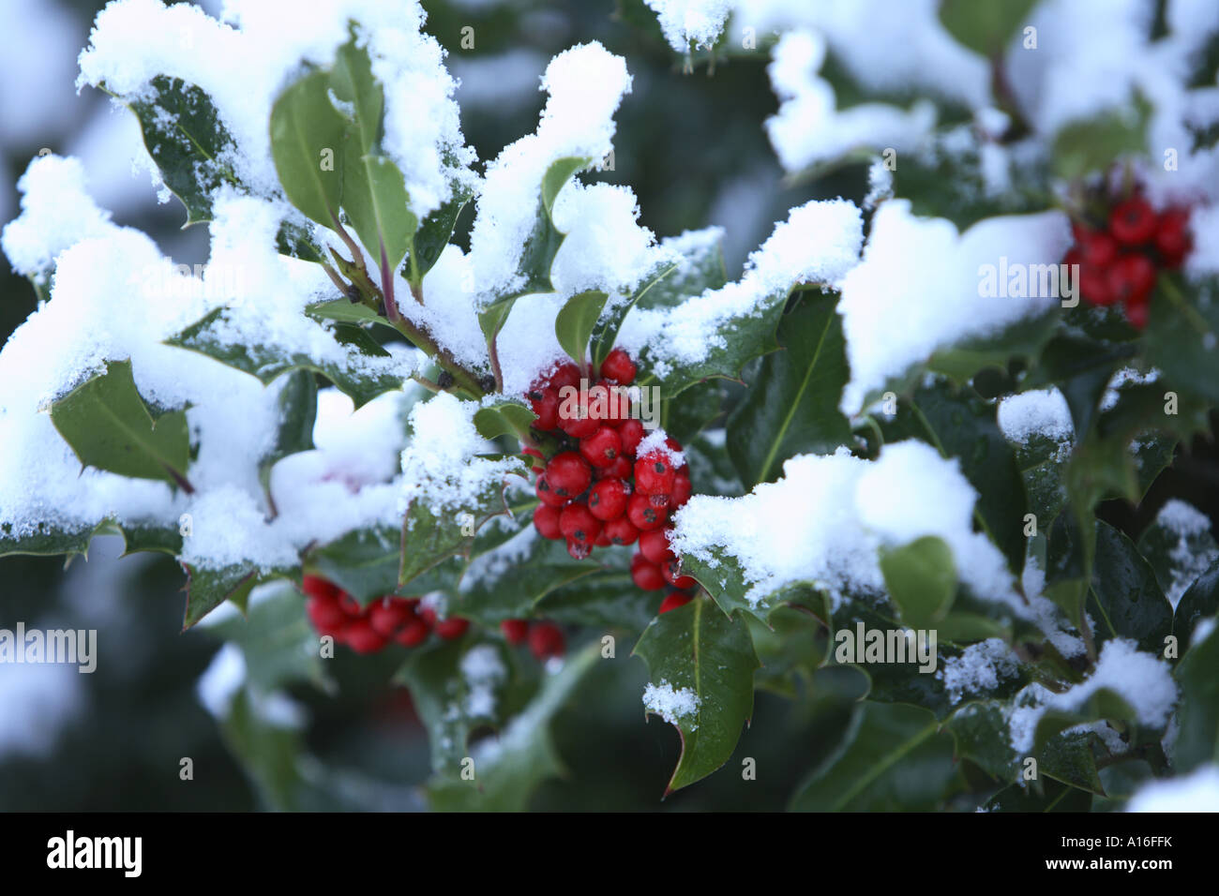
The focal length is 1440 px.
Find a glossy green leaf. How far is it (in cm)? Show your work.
Position in the image: (792, 395)
Edge pixels: (751, 487), (834, 298)
Apparent size = sqrt((834 - 751)^2 + (487 - 298)^2) = 206 px
True size: about 4.0 cm
Depth = focal length * true size / apparent size = 1440 * 4.0 / 206 = 28.0 cm
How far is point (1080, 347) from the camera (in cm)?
23.0
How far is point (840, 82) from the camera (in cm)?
20.5
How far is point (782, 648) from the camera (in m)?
0.340
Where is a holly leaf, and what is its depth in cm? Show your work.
Position in the image: (278, 359)
Edge pixels: (169, 339), (407, 376)
Apparent size = sqrt((407 - 169)^2 + (376 - 339)^2) = 241 px
True size: about 4.4 cm
Depth = focal length * true size / apparent size = 1440 * 4.4 / 241 = 26.3 cm
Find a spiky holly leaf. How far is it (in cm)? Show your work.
Position in the image: (701, 676)
Edge pixels: (696, 597), (708, 773)
Apparent size = sqrt((708 - 696)^2 + (773 - 597)^2) = 176 px
True size: about 3.3 cm
Depth = focal length * true size / apparent size = 1440 * 3.3 / 176 = 27.0 cm
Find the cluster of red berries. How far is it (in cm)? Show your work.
Position in the image: (608, 473)
Edge pixels: (561, 365), (663, 607)
Apparent size = sqrt((663 - 561)^2 + (607 - 365)^2) = 263 px
True size: about 4.9 cm
Depth = focal length * true size / apparent size = 1440 * 4.9 / 263 = 26.8 cm
